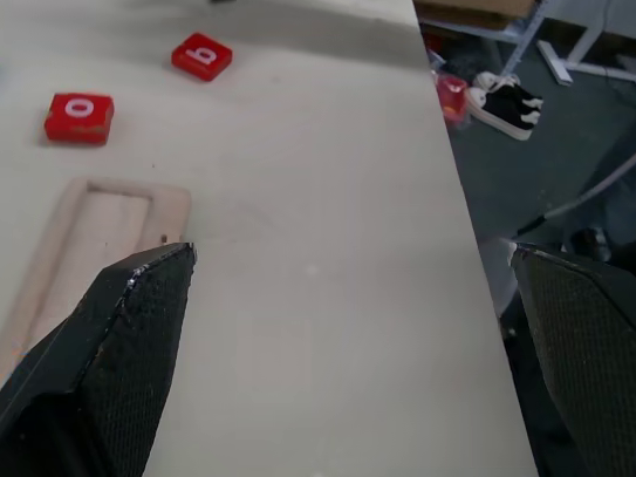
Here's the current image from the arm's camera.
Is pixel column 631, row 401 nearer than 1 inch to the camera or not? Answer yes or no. no
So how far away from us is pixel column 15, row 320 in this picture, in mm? Looks like 182 millimetres.
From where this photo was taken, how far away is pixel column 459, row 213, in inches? Around 10.7 inches.
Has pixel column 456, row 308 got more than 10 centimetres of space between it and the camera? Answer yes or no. yes
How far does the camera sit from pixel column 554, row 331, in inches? That's 3.4 inches.
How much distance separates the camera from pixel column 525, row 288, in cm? Estimated at 9.6 centimetres.
